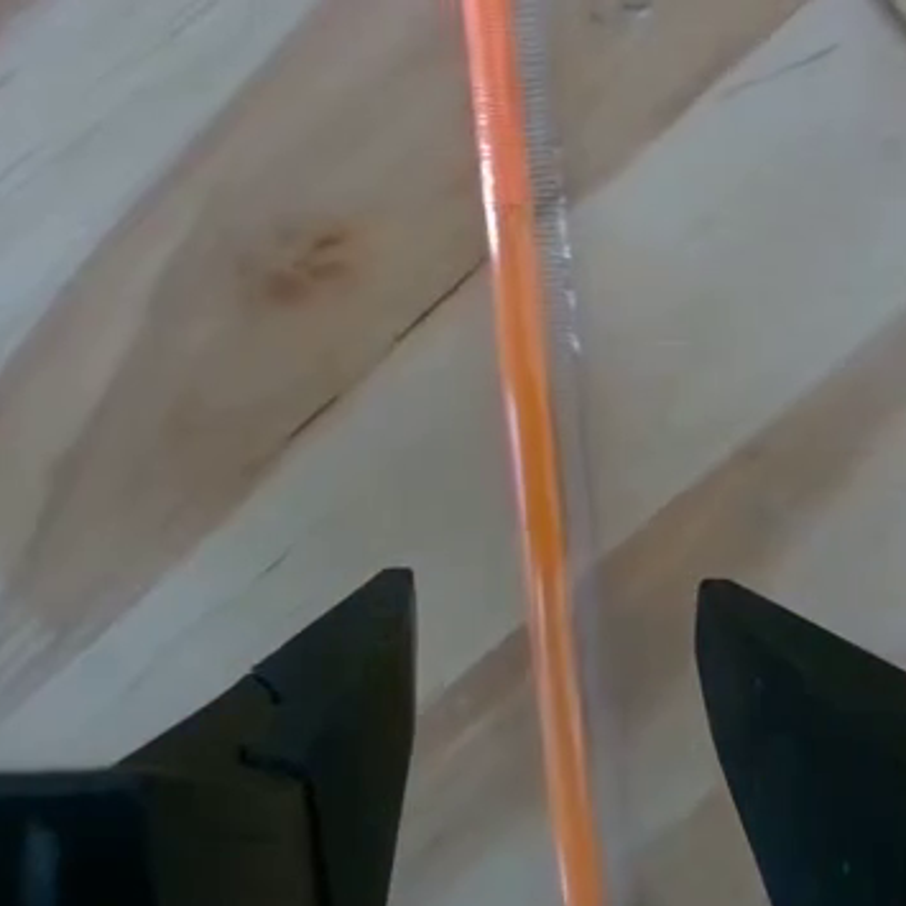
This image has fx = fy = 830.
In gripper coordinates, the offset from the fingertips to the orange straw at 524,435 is 0 inches left, 1 inch up and 1 inch forward.
